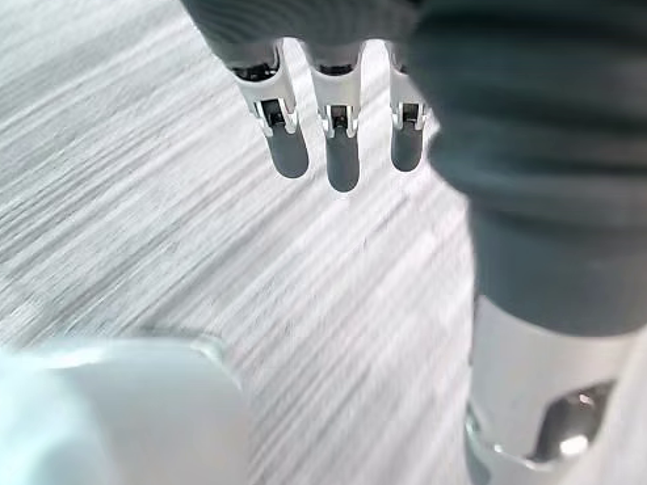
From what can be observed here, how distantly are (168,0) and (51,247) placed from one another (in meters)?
0.36

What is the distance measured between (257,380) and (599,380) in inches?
20.44

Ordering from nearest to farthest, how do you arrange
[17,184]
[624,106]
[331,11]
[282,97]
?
[624,106] → [331,11] → [282,97] → [17,184]

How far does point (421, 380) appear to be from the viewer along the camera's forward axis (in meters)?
0.64

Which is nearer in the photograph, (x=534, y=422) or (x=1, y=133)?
(x=534, y=422)

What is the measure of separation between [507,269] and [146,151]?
1.798ft

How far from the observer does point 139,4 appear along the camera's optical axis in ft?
1.84

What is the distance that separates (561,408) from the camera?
0.06m

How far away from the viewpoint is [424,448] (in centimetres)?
61.9

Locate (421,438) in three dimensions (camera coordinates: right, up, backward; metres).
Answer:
(0.158, -0.311, -0.620)

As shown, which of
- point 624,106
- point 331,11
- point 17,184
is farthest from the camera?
point 17,184

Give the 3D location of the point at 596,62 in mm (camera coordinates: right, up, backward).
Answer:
(29, 19, -41)

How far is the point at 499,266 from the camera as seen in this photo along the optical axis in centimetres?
5.9

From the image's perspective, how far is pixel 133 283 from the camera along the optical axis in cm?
50.0

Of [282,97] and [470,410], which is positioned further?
[282,97]

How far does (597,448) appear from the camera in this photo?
784 millimetres

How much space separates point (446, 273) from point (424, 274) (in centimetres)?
5.0

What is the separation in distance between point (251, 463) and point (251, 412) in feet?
0.20

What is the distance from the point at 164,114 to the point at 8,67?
16.3cm

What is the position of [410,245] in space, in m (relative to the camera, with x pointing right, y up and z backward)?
(0.151, -0.006, -0.673)

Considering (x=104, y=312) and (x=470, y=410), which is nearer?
(x=470, y=410)

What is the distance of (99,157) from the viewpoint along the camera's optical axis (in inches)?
20.05

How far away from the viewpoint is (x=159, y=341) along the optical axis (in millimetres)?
499
